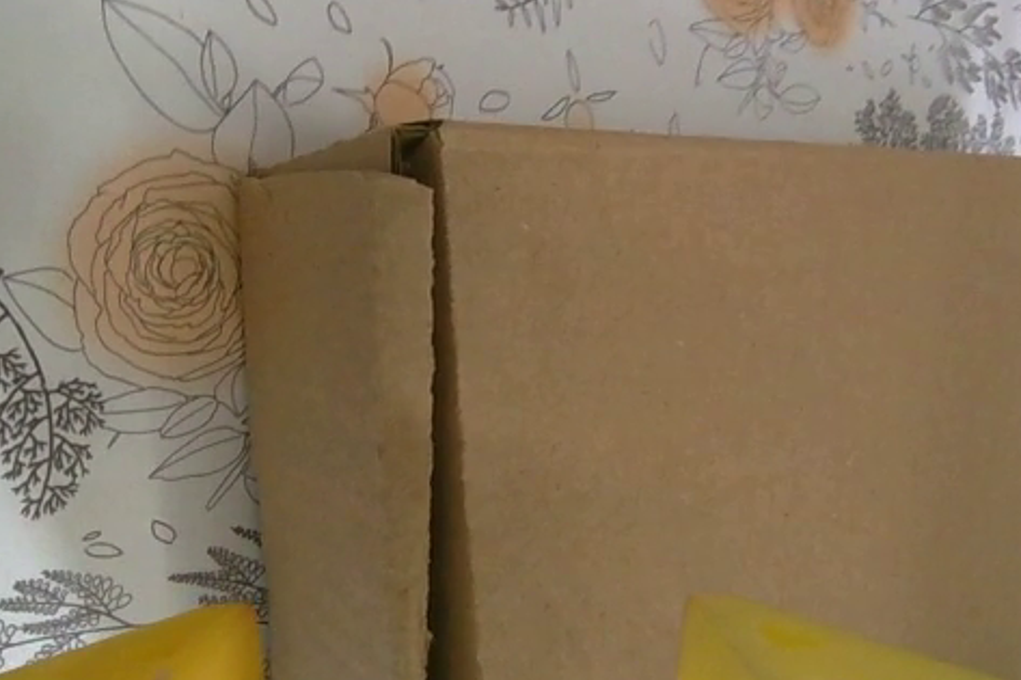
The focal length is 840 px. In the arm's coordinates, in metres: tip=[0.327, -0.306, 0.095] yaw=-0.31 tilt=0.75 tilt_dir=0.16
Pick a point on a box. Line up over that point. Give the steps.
Box: pixel (791, 376)
Going straight down, the gripper lands at: (202, 484)
Error right in the image ~ 0.095 m
Error up in the image ~ 0.015 m
Image right, in the arm's axes = (cos(yaw), sin(yaw)) = (cos(-0.31), sin(-0.31)) = (0.952, -0.305)
Image up, in the arm's axes = (-sin(yaw), cos(yaw)) = (0.305, 0.952)
Move = error right * image right + error up * image up = 0.095 * (0.952, -0.305) + 0.015 * (0.305, 0.952) = (0.095, -0.015) m
New position = tip + move = (0.327, -0.306) + (0.095, -0.015) = (0.422, -0.321) m
Length of the move = sqrt(0.095**2 + (-0.015)**2) = 0.096 m
Lined up already (within 0.02 m)? 0.096 >= 0.02, so no
